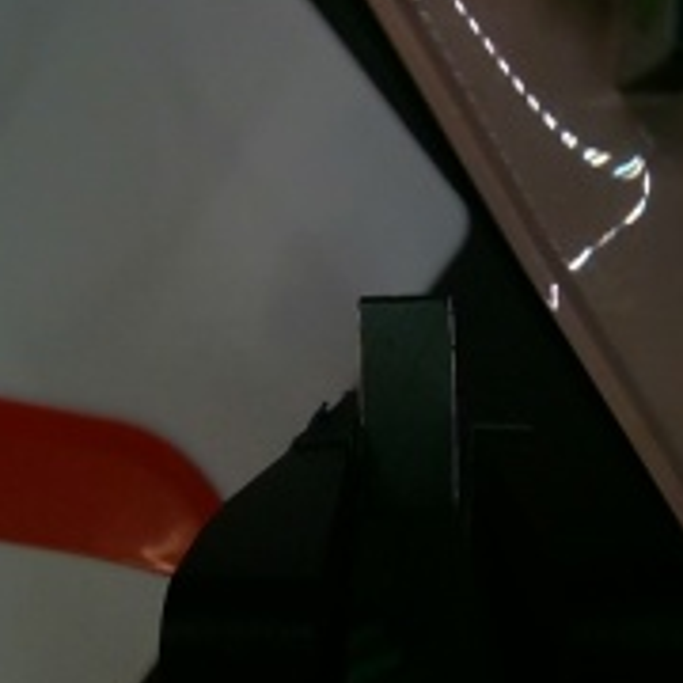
[request] What's the distance to pixel <313, 229> from the camera position, in inches? Round it. Don't use digits.
[reply] eight inches
[request] What's the distance to pixel <616, 172> from the camera position, in inches? Round it. Don't use digits.
[reply] eight inches
[request] What's the distance to pixel <343, 301> from the camera position, in inches? Round it. Don't use digits.
[reply] eight inches
[request] What's the distance to pixel <58, 669> from the camera position, in inches? Round it. Don't use digits.
[reply] nine inches
[request] What's the distance to pixel <123, 548> from the camera position, in inches? Round it. Don't use digits.
[reply] eight inches
[request] What's the distance to pixel <335, 472> from the camera position, in inches? Round it. Don't use digits.
[reply] four inches
[request] How far is pixel <510, 426> from me, looking through this camera, in inches? Round it. Don't use digits.
[reply] five inches
